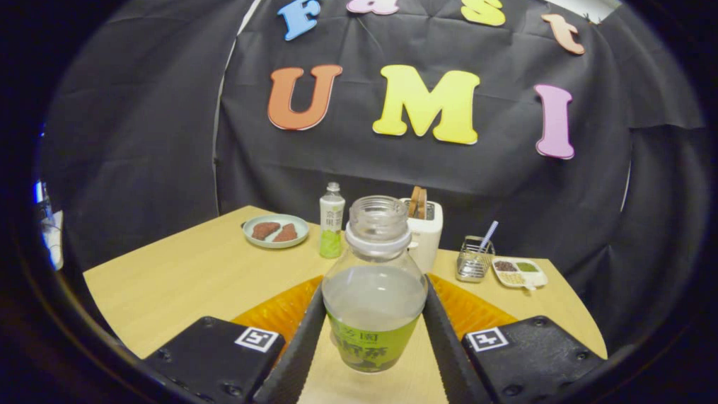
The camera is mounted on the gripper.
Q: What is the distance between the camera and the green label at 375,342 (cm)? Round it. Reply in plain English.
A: From the viewpoint of this photo, the green label at 375,342 is 11 centimeters away.
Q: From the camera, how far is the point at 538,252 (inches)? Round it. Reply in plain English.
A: The z-distance from the camera to the point at 538,252 is 23 inches.
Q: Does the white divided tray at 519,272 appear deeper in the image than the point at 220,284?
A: Yes.
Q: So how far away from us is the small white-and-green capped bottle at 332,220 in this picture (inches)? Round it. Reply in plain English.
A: Seen from the camera, the small white-and-green capped bottle at 332,220 lies at a depth of 21 inches.
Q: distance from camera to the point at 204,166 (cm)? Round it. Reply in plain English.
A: Relative to the camera, the point at 204,166 sits at a depth of 85 centimeters.
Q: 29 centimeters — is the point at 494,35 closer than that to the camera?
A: No.
